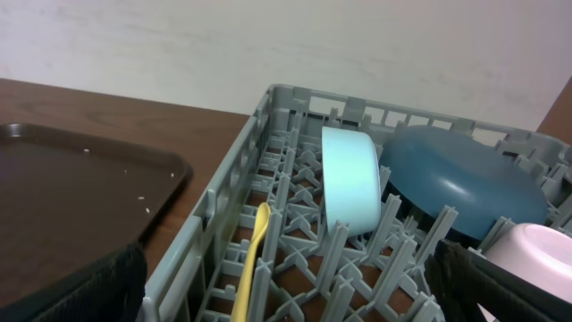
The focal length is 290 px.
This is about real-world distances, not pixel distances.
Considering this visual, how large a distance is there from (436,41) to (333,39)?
0.191m

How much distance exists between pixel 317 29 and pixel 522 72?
40.8 cm

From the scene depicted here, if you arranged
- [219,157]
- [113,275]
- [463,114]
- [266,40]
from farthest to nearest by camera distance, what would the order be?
1. [463,114]
2. [266,40]
3. [219,157]
4. [113,275]

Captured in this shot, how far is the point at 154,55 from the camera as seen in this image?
1.842ft

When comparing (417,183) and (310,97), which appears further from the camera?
(310,97)

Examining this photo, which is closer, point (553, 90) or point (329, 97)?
point (329, 97)

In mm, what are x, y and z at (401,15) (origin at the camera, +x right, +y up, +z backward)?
(213, 258, -517)

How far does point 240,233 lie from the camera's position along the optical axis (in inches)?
12.87

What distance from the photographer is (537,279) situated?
0.206 m

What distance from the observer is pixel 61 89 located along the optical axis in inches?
23.08

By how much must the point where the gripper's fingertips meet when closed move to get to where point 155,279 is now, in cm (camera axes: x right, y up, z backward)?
(-6.9, -2.9, -6.0)

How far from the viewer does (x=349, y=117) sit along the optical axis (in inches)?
20.02

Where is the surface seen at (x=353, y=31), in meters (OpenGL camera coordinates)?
(0.129, 0.236, -0.532)

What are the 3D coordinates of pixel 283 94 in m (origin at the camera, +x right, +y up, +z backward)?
(0.001, 0.113, -0.501)

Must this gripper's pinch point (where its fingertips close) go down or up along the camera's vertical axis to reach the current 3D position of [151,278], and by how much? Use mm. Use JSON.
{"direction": "down", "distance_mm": 29}

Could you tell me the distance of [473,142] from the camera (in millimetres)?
391

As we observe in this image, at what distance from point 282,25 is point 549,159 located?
50.8 centimetres

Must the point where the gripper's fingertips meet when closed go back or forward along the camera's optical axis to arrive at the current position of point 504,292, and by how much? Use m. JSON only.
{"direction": "back", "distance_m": 0.030}

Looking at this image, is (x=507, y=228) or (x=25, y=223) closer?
(x=507, y=228)

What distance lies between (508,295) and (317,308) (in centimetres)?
22.1

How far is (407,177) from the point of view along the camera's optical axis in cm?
32.3

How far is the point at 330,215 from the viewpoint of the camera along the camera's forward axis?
0.249m

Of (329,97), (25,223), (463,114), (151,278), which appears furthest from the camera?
(463,114)

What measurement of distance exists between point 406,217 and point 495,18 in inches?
16.56

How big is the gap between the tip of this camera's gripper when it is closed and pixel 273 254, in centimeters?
15.9

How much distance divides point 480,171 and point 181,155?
0.398 metres

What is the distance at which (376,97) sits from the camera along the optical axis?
59.2 cm
